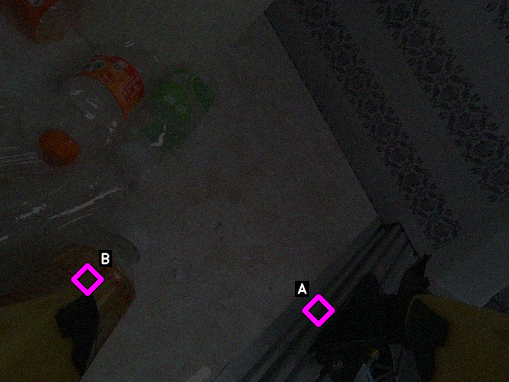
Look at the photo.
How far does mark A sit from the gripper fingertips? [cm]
~36.0cm.
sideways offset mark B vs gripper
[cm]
10.4cm to the left.
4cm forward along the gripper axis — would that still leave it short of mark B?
Yes.
